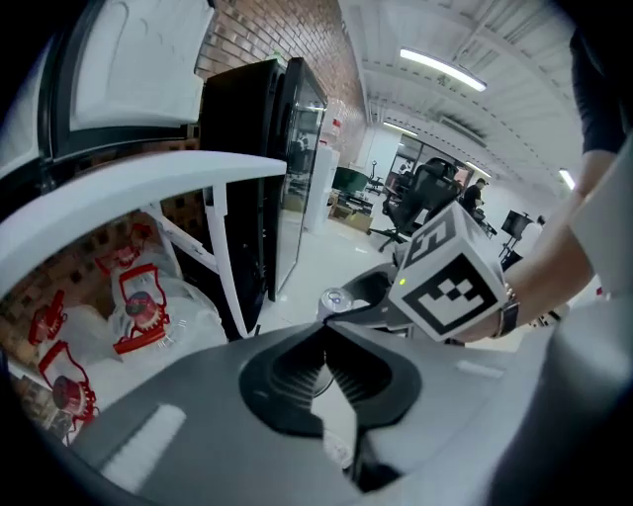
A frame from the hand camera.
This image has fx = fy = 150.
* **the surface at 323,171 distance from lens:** 1256 millimetres
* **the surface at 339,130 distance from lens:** 1158 millimetres
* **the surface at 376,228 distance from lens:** 2111 millimetres
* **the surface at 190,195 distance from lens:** 540 millimetres
